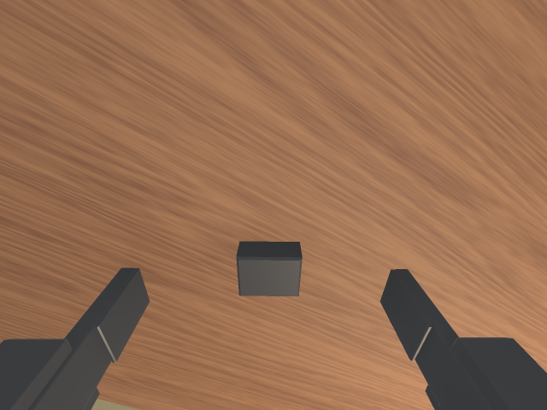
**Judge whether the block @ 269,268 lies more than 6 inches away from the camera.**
no

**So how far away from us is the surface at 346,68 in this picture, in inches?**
Close to 2.8 inches.

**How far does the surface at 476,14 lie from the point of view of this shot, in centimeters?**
Maybe 6.6 centimeters.

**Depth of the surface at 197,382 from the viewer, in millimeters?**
That's 155 millimeters.

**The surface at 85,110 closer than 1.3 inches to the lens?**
no

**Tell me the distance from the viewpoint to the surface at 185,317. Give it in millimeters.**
Around 125 millimeters.

